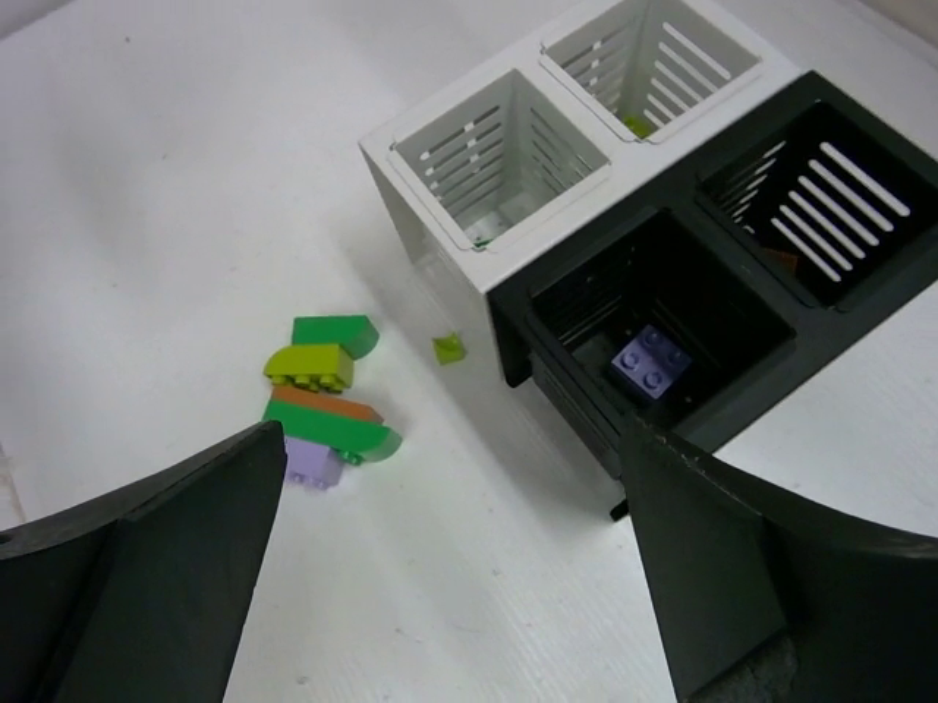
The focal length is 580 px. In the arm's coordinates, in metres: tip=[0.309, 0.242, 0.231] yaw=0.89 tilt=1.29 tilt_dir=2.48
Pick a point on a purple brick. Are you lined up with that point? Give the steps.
Purple brick: pixel (652, 362)
Going straight down, the gripper lands at: (498, 531)
Error right in the image: about 0.089 m
Error up in the image: about 0.080 m
Image right, in the arm's axes = (cos(yaw), sin(yaw)) = (cos(0.89), sin(0.89)) = (0.629, 0.777)
Image up, in the arm's axes = (-sin(yaw), cos(yaw)) = (-0.777, 0.629)
Move = error right * image right + error up * image up = 0.089 * (0.629, 0.777) + 0.080 * (-0.777, 0.629) = (-0.006, 0.119) m
New position = tip + move = (0.309, 0.242) + (-0.006, 0.119) = (0.303, 0.361) m
Length of the move = sqrt((-0.006)^2 + 0.119^2) = 0.119 m
Lined up (within 0.02 m)? 0.119 >= 0.02, so no
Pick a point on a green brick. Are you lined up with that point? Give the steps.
Green brick: pixel (353, 333)
Going straight down, the gripper lands at: (498, 531)
Error right in the image: about -0.084 m
Error up in the image: about 0.116 m
Image right, in the arm's axes = (cos(yaw), sin(yaw)) = (cos(0.89), sin(0.89)) = (0.629, 0.777)
Image up, in the arm's axes = (-sin(yaw), cos(yaw)) = (-0.777, 0.629)
Move = error right * image right + error up * image up = -0.084 * (0.629, 0.777) + 0.116 * (-0.777, 0.629) = (-0.143, 0.008) m
New position = tip + move = (0.309, 0.242) + (-0.143, 0.008) = (0.166, 0.250) m
Length of the move = sqrt((-0.143)^2 + 0.008^2) = 0.143 m
Lined up (within 0.02 m)? 0.143 >= 0.02, so no
